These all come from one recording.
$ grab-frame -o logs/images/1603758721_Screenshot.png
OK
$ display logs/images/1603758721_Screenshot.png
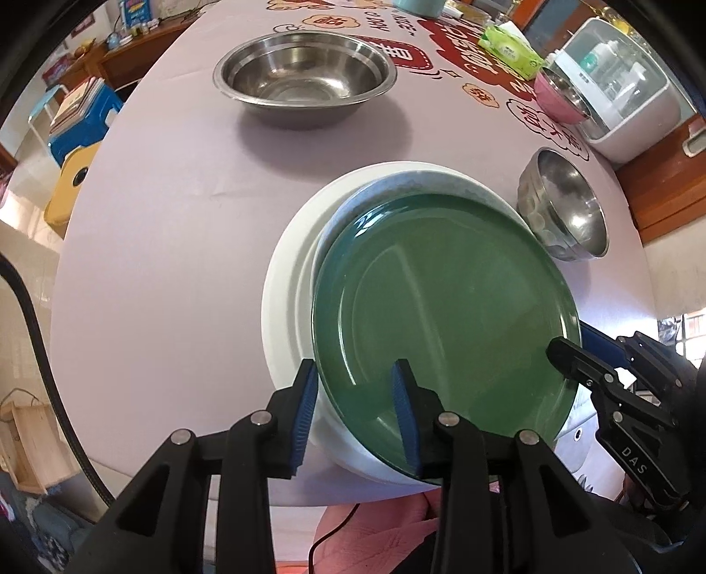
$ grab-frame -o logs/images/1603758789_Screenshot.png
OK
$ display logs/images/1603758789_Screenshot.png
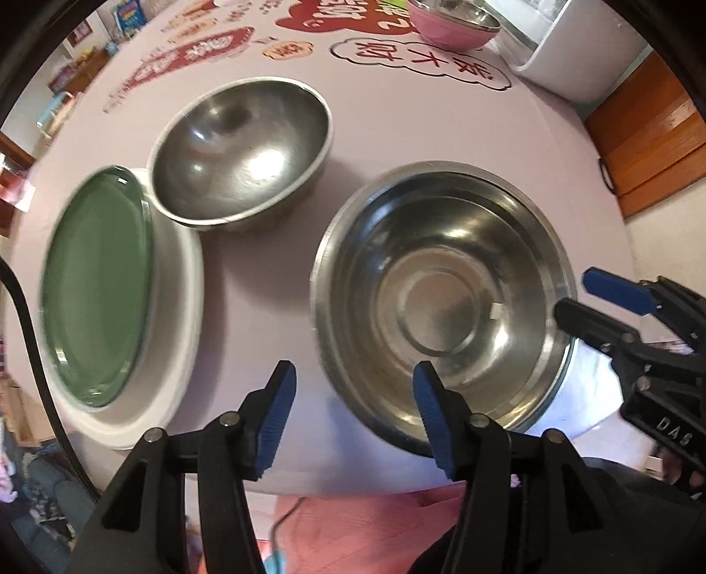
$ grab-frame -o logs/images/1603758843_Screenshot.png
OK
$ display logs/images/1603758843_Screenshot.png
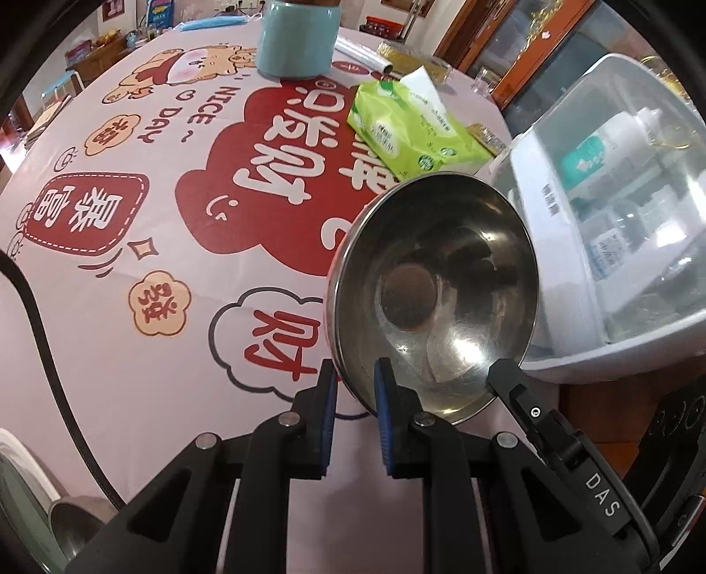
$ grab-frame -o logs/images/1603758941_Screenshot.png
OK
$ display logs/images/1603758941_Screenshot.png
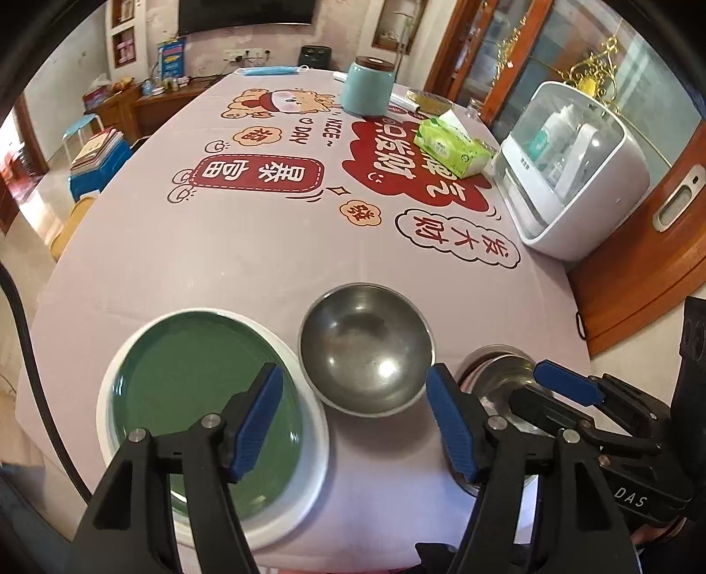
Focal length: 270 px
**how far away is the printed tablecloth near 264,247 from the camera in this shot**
Somewhere near 300 mm.

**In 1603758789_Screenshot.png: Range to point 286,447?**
It's roughly 155 mm from the lens.

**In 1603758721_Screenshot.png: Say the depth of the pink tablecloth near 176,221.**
Maybe 163 mm.

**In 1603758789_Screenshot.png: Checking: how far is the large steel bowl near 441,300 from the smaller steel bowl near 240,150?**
It's about 168 mm.

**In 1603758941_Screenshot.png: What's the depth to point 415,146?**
Around 484 mm.

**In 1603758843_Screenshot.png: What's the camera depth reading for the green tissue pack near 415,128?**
It's roughly 211 mm from the lens.

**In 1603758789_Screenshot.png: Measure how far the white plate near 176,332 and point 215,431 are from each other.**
I get 109 mm.

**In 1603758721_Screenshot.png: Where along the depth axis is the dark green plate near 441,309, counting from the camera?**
147 mm or so.

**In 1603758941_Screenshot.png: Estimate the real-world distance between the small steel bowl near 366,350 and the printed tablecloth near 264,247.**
It's about 169 mm.

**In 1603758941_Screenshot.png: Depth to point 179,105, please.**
About 1350 mm.

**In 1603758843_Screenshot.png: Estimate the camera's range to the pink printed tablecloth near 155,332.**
About 157 mm.

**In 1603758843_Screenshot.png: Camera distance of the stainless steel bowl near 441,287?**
159 mm from the camera.

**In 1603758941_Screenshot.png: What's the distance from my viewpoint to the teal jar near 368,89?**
The camera is 447 mm from the teal jar near 368,89.

